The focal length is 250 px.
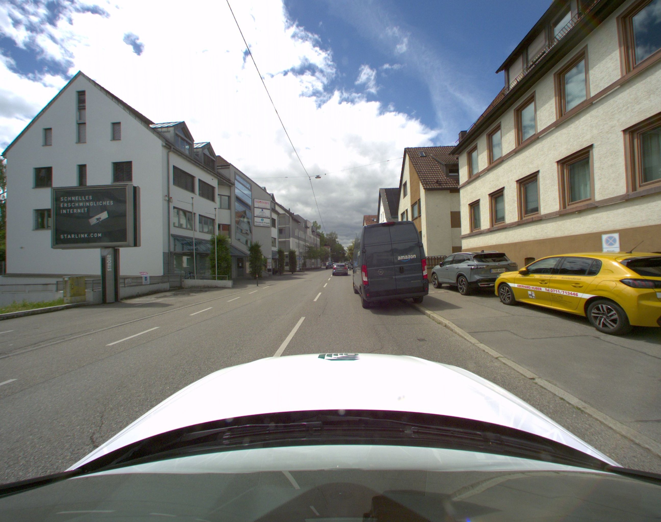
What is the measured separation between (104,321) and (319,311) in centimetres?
659

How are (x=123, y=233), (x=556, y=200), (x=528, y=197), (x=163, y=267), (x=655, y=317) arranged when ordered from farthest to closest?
(x=163, y=267)
(x=123, y=233)
(x=528, y=197)
(x=556, y=200)
(x=655, y=317)

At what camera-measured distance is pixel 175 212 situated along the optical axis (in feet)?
72.1

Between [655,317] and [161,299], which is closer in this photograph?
[655,317]

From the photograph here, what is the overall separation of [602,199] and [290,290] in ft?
44.7

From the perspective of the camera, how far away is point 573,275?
514 cm

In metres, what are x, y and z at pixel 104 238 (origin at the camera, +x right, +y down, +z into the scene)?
(-10.54, -0.96, 11.31)

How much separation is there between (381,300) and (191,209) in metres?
19.7

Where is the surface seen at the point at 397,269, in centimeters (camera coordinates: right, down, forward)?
(189, 29, 752)

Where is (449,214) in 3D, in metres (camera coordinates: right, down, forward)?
(9.36, -3.63, 20.16)

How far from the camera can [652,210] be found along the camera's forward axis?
5.63 m

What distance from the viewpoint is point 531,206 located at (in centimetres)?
932

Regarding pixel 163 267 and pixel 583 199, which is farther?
pixel 163 267

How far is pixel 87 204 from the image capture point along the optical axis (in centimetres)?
1138

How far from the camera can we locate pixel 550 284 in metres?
5.60

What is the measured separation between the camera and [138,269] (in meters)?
18.1

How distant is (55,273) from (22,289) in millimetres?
2661

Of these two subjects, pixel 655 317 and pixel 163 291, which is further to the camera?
pixel 163 291

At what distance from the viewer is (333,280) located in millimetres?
22705

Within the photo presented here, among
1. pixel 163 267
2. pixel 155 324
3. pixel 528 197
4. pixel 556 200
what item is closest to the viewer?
pixel 155 324

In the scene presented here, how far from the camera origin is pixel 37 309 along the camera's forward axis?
9282mm

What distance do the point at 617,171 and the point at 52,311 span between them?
18824 millimetres

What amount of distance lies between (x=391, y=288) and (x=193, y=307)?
783cm
